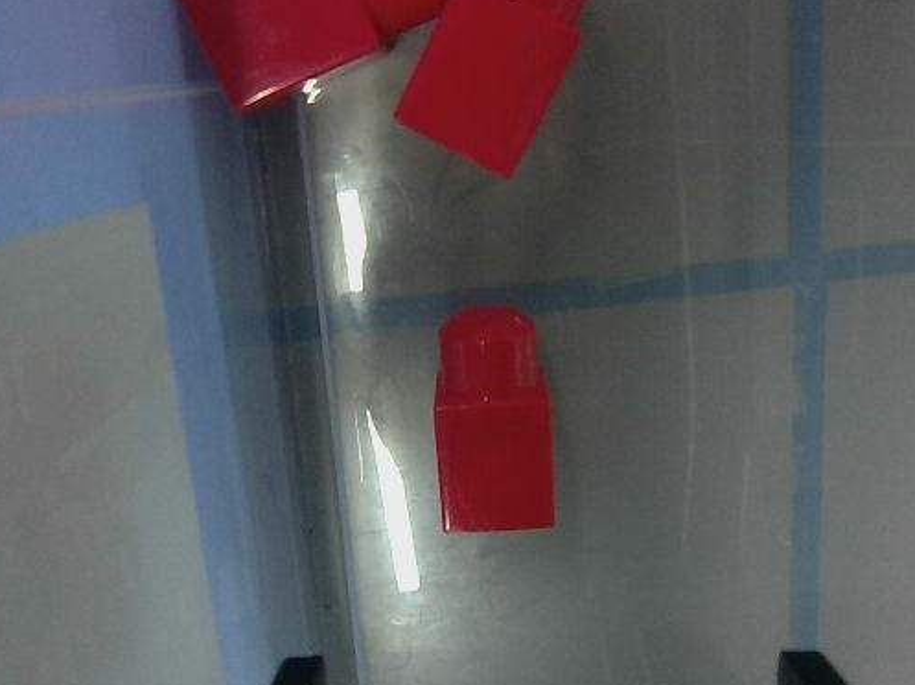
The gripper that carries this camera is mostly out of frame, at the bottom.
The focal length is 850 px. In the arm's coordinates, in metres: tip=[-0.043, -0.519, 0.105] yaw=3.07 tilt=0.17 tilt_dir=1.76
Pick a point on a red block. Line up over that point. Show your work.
Red block: pixel (496, 442)
Going straight down, the gripper lands at: (517, 521)
Error right in the picture ≈ -0.005 m
Error up in the picture ≈ 0.023 m
Picture right, in the arm's axes = (cos(yaw), sin(yaw)) = (cos(3.07), sin(3.07)) = (-0.997, 0.072)
Picture up, in the arm's axes = (-sin(yaw), cos(yaw)) = (-0.072, -0.997)
Move = error right · picture right + error up · picture up = -0.005 · (-0.997, 0.072) + 0.023 · (-0.072, -0.997) = (0.003, -0.023) m
Goal = tip + move = (-0.043, -0.519) + (0.003, -0.023) = (-0.040, -0.542) m
Length of the move = √(0.003² + (-0.023)²) = 0.023 m
Lined up before moving (within 0.02 m)? 0.023 ≥ 0.02, so no
